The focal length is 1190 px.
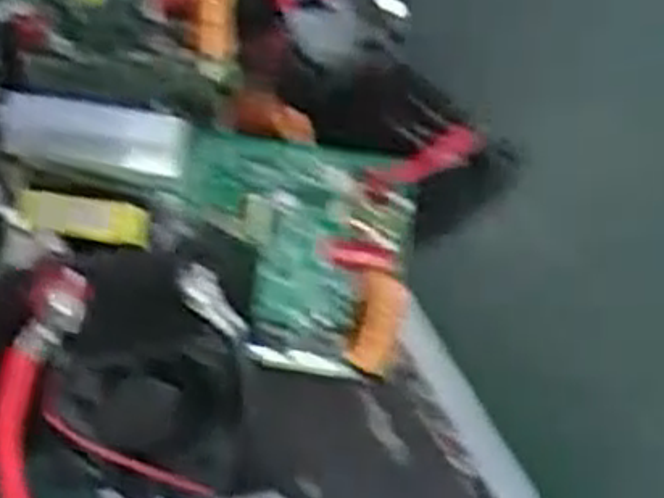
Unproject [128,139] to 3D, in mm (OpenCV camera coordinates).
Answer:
(-82, -44, 474)

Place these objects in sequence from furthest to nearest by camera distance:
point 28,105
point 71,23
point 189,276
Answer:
point 71,23 → point 28,105 → point 189,276

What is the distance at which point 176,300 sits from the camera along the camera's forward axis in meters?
0.414

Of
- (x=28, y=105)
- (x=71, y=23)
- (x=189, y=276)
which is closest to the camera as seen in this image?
(x=189, y=276)

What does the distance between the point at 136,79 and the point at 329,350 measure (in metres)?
0.151

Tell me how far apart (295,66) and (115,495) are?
269mm

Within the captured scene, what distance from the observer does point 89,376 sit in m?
0.406

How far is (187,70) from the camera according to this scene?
0.545 metres

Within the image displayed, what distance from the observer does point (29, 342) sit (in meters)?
0.400

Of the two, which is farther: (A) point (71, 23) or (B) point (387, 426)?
(A) point (71, 23)

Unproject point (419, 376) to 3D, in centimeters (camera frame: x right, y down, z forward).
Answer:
(3.8, 5.5, 52.6)

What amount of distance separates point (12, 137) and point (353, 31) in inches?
7.40

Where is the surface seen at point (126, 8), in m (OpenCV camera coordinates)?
(-0.099, -0.117, 0.567)

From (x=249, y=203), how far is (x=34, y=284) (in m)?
0.139

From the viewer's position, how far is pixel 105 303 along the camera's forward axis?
412mm

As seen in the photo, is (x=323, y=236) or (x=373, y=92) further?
(x=373, y=92)

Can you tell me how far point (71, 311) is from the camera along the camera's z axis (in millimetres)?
401

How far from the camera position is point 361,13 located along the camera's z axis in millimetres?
591

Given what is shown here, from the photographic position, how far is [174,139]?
47.3cm

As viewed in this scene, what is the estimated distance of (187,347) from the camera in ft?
1.369

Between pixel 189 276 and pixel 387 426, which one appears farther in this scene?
pixel 387 426

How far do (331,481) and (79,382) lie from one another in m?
0.127

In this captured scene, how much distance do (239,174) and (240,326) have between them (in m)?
0.113
